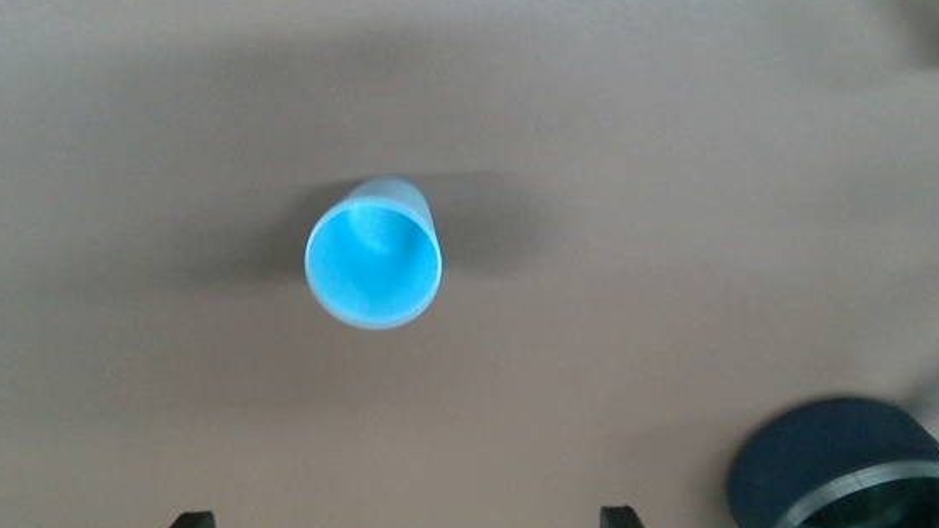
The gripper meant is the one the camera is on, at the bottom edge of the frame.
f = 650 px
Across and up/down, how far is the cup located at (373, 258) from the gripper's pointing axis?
Left by 41 mm, up by 41 mm
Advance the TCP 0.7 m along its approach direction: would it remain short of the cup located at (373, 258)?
Nope
